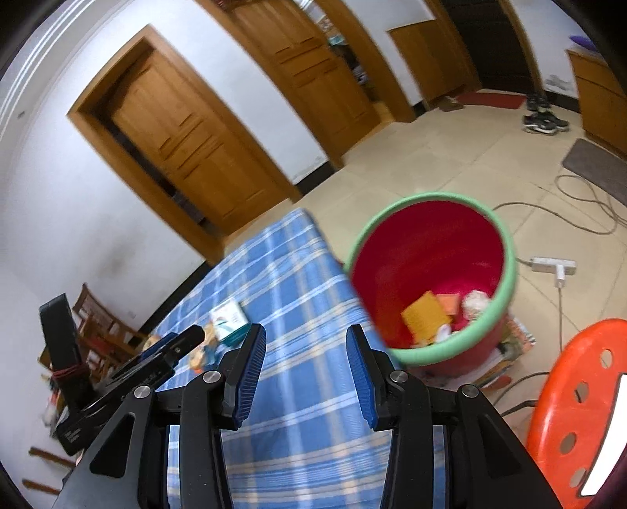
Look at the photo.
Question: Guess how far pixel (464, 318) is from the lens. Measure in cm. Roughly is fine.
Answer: Approximately 39 cm

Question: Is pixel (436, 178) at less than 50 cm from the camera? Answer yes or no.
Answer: No

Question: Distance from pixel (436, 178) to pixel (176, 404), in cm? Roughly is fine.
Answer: Approximately 143 cm

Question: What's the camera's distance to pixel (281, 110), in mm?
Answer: Approximately 1512 mm

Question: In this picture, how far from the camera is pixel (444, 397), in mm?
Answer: Approximately 67 mm

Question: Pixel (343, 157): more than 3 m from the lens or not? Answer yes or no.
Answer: No

